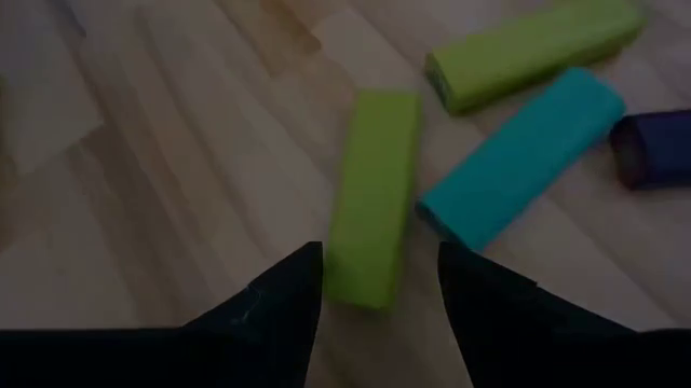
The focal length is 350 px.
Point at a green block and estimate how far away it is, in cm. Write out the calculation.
Position in the image: (371, 194)
Edge pixels: (355, 304), (390, 91)
Size in pixels = sqrt((390 - 355)**2 + (304 - 91)**2) = 216 px
Real size ~ 7.6 cm
Depth = focal length * real size / size in pixels = 350 * 7.6 / 216 = 12.3 cm
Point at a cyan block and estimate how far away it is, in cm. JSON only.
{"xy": [522, 156], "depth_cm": 11.5}
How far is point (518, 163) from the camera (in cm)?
11.5
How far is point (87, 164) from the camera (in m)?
0.15
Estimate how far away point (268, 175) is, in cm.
13.7
